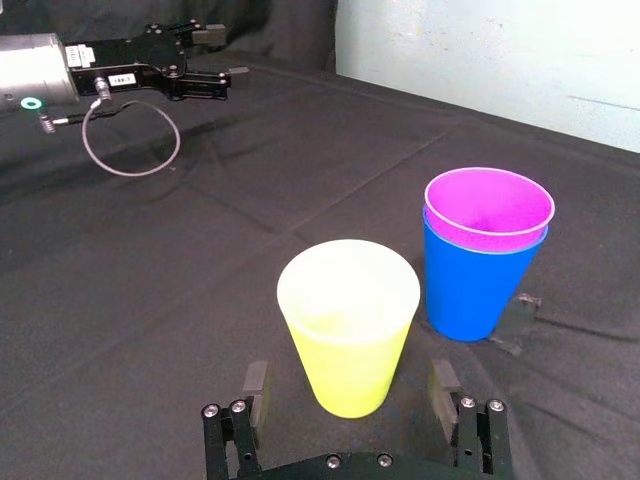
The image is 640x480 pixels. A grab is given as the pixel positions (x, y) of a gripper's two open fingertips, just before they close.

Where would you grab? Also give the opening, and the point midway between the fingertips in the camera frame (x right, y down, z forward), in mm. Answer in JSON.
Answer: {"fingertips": [[403, 225], [559, 259]], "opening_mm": 84, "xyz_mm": [86, -3, 221]}

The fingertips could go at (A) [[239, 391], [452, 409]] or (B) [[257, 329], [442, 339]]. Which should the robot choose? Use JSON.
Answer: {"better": "B", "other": "slips"}

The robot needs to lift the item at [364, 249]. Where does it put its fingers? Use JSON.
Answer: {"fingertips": [[262, 325], [436, 323]]}

